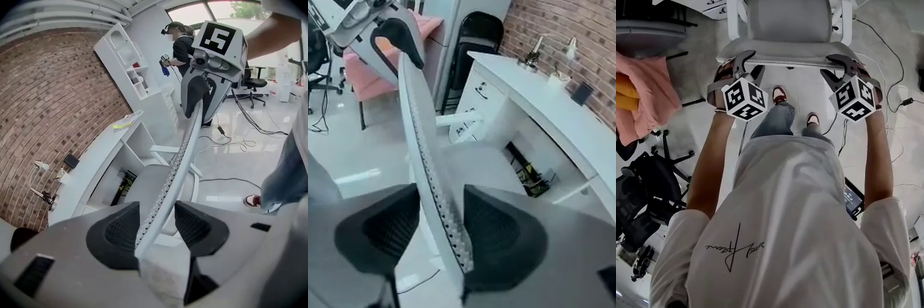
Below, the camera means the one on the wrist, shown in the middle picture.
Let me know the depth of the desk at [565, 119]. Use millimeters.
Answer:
520
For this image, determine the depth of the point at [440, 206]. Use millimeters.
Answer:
104
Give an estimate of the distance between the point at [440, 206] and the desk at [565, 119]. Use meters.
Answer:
0.630
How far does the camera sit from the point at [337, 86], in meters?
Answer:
1.034
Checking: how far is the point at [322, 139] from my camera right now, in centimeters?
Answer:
82.1
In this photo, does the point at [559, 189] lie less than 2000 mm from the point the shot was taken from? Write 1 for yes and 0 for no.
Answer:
1
